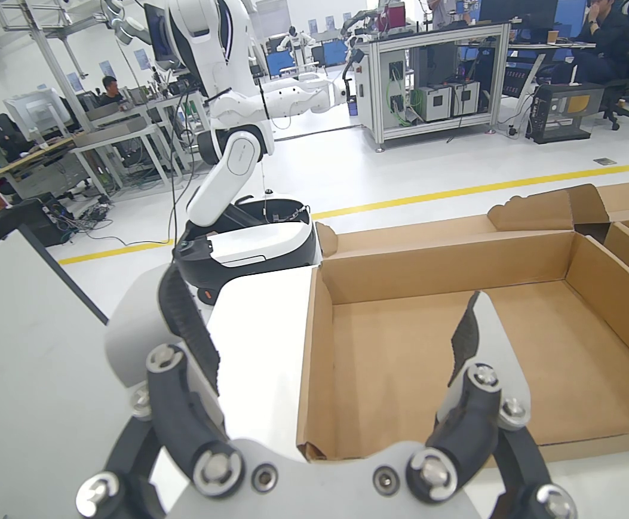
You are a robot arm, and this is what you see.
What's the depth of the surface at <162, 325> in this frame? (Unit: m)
around 0.09 m

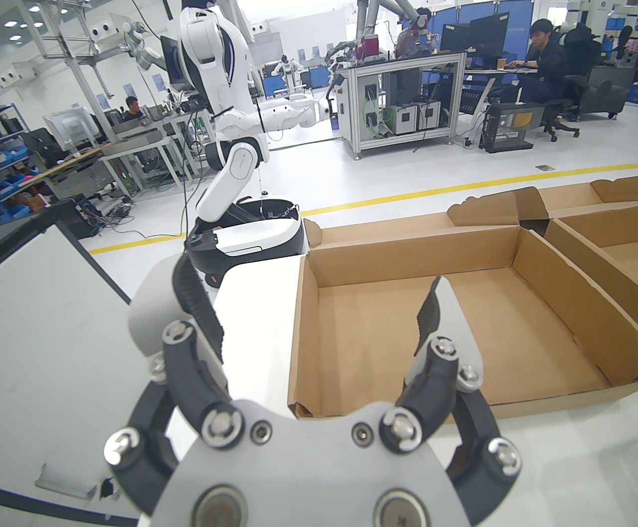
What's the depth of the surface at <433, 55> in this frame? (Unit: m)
around 2.28 m

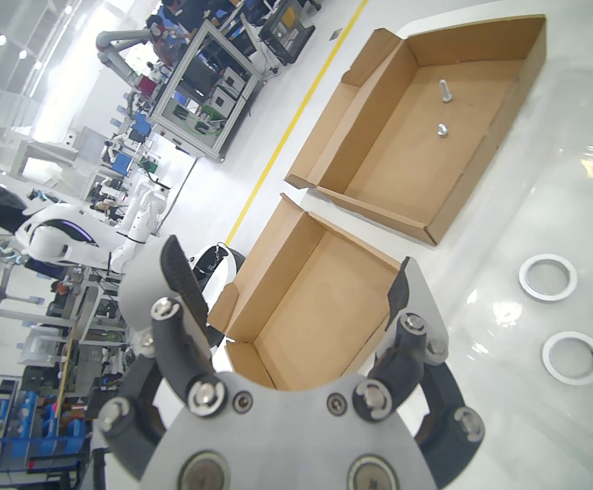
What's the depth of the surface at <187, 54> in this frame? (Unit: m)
around 2.27 m

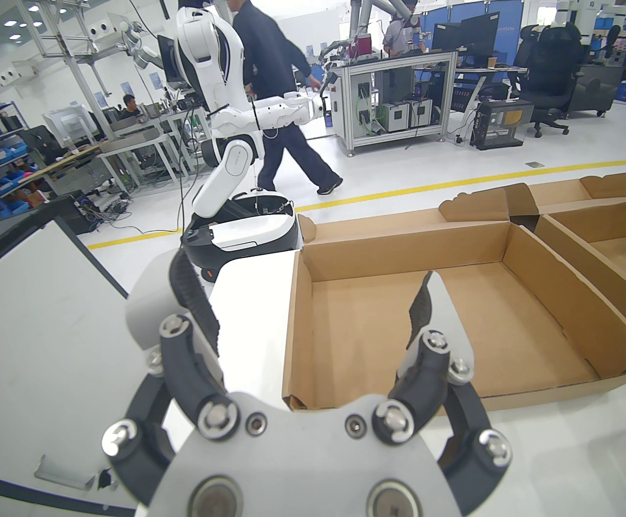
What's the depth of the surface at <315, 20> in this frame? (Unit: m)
around 3.94 m

